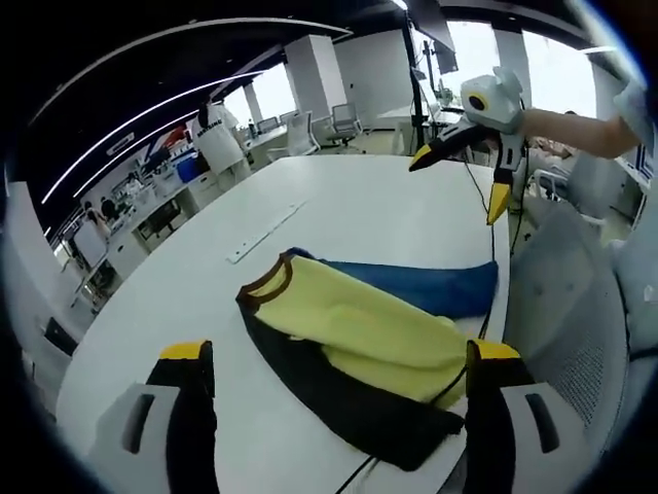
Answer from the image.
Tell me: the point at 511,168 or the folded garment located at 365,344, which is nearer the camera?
The point at 511,168.

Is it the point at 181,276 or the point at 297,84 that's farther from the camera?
The point at 297,84.

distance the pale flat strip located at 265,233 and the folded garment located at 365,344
About 42.4 cm.

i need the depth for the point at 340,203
About 61.5 cm.

